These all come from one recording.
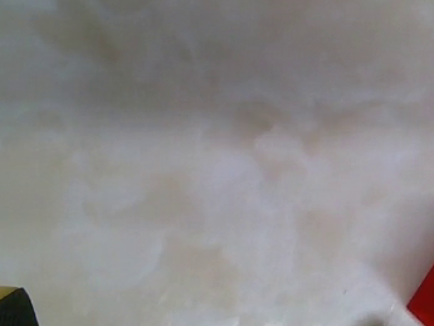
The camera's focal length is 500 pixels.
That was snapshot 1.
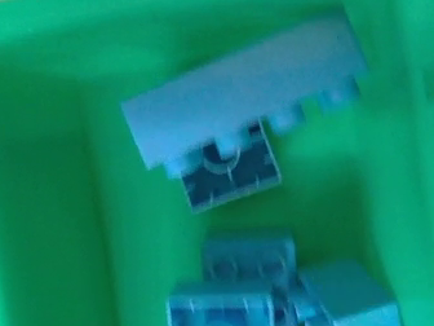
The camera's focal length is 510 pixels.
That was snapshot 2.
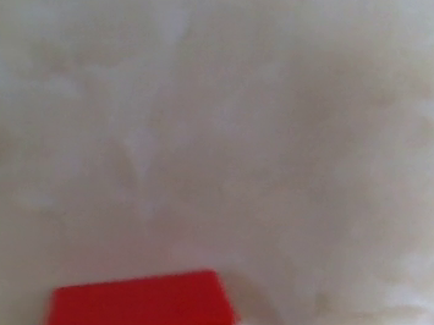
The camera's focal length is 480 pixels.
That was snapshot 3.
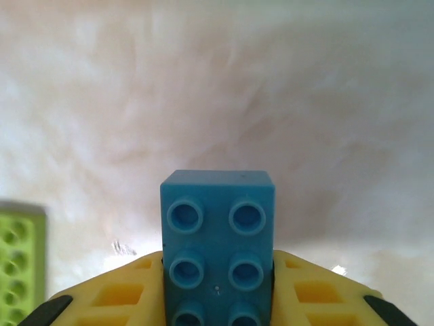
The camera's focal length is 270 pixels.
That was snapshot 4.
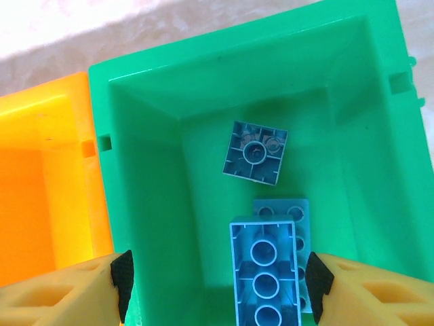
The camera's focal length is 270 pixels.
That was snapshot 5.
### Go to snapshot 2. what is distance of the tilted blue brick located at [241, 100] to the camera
135 mm from the camera.

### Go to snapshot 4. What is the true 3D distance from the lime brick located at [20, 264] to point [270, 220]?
Just about 133 mm.

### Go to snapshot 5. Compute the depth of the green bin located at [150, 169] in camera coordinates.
About 133 mm from the camera.

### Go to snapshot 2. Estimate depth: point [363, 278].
Its depth is about 162 mm.

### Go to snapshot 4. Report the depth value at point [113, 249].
Estimated at 134 mm.

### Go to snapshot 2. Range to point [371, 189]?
I'd estimate 169 mm.

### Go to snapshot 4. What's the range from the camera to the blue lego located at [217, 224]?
The depth is 73 mm.

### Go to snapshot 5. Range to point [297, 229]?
Close to 144 mm.

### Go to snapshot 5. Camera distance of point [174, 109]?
About 163 mm from the camera.

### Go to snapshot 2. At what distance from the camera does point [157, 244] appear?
Around 195 mm.

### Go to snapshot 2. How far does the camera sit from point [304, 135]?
Its depth is about 186 mm.

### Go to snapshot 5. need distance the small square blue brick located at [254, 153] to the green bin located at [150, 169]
Roughly 58 mm.

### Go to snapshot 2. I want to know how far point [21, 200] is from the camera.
138 mm from the camera.

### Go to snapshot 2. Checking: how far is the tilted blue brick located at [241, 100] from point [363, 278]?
71 mm or so.

